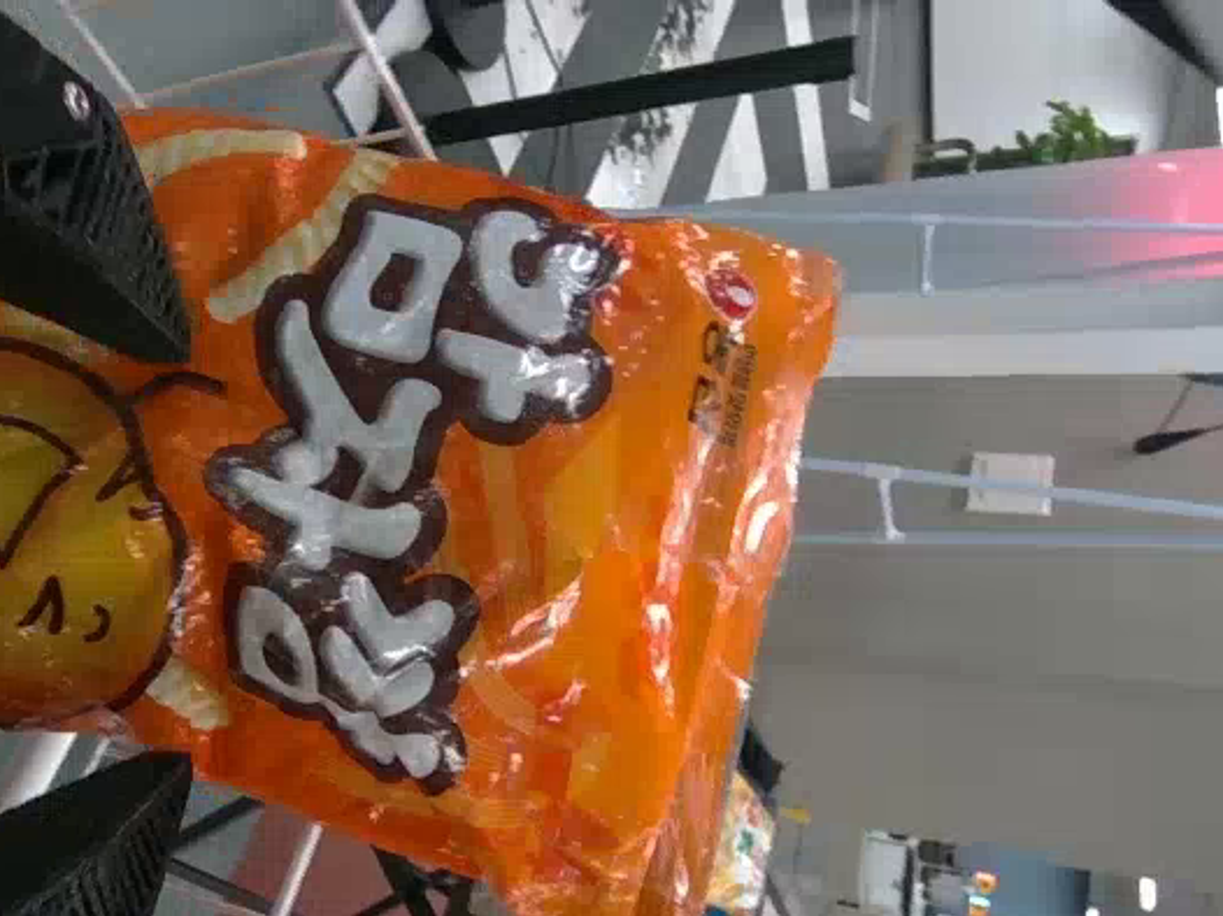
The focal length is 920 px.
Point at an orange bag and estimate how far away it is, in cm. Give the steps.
Location: (424, 559)
Edge pixels: (204, 771), (351, 149)
Span in pixels = √((351 - 204)² + (771 - 149)²) = 639 px
Actual span ≈ 12.9 cm
Depth = focal length × actual span / span in pixels = 920 × 12.9 / 639 = 18.6 cm
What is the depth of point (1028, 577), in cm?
131.5
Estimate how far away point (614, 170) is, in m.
2.917
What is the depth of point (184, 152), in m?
0.188
